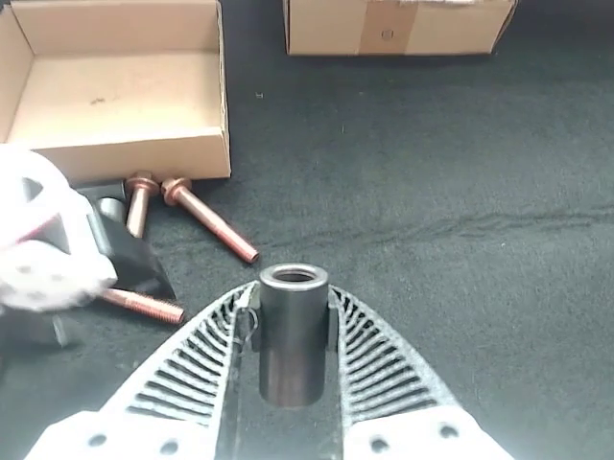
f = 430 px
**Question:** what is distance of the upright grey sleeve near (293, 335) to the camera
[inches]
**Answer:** ~4.7 inches

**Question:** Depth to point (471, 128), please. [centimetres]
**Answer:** ~34.2 centimetres

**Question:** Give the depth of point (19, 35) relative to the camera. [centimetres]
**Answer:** ~34.7 centimetres

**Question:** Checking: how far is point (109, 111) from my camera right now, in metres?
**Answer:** ~0.344 metres

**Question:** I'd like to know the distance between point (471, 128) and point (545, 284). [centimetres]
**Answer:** ~13.7 centimetres

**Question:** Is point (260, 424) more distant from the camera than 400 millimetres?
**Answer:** no

